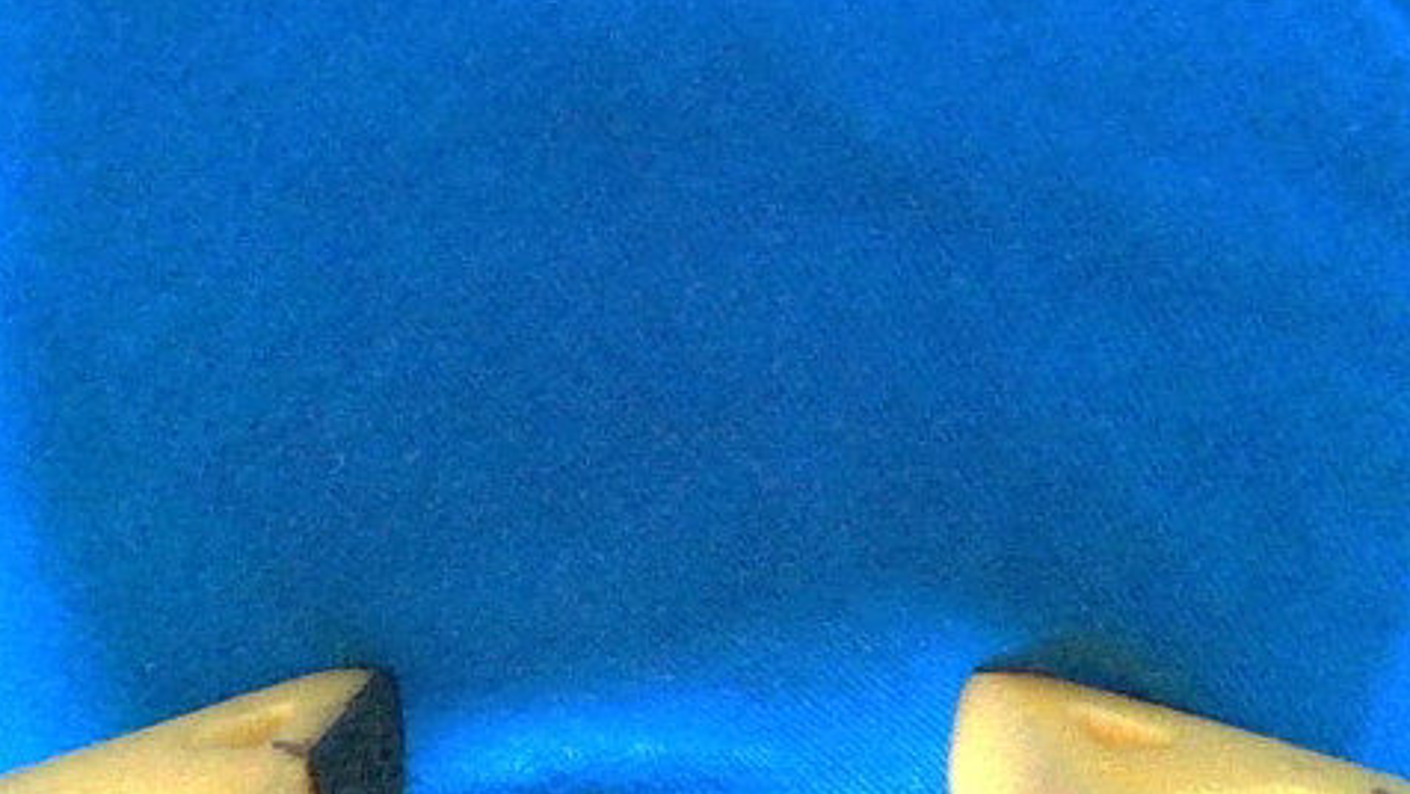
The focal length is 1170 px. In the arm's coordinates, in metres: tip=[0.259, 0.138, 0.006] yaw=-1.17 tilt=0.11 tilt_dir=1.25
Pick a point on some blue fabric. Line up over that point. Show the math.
Blue fabric: at (665, 158)
Where the gripper would land: (685, 714)
Offset right in the picture: about -0.001 m
Offset up in the picture: about 0.046 m
Picture right, in the arm's axes = (cos(yaw), sin(yaw)) = (cos(-1.17), sin(-1.17)) = (0.390, -0.921)
Picture up, in the arm's axes = (-sin(yaw), cos(yaw)) = (0.921, 0.390)
Move = offset right * picture right + offset up * picture up = -0.001 * (0.390, -0.921) + 0.046 * (0.921, 0.390) = (0.042, 0.019) m
Target = tip + move = (0.259, 0.138) + (0.042, 0.019) = (0.301, 0.157) m
Length of the move = sqrt(0.042^2 + 0.019^2) = 0.046 m
Lined up before the move (within 0.02 m)? 0.046 >= 0.02, so no
